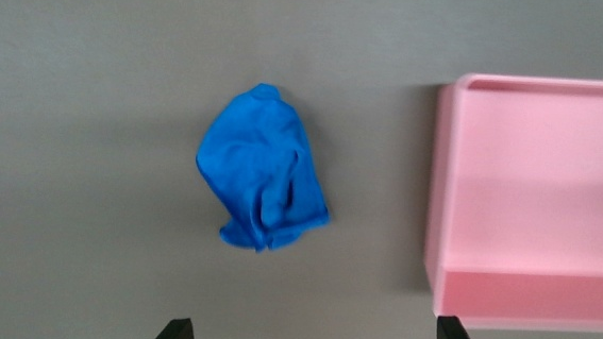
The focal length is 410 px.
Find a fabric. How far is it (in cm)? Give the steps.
Location: (253, 156)
Endpoints: (234, 99), (283, 245)
Size in the image = sqrt((283 - 234)^2 + (245 - 99)^2) = 154 px
Physical size: about 17.5 cm
Distance = focal length * physical size / size in the image = 410 * 17.5 / 154 = 46.6 cm
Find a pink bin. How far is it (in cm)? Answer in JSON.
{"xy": [554, 218], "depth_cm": 48.1}
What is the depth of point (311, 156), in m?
0.45
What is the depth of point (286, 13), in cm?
43.0
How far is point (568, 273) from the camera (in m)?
0.50
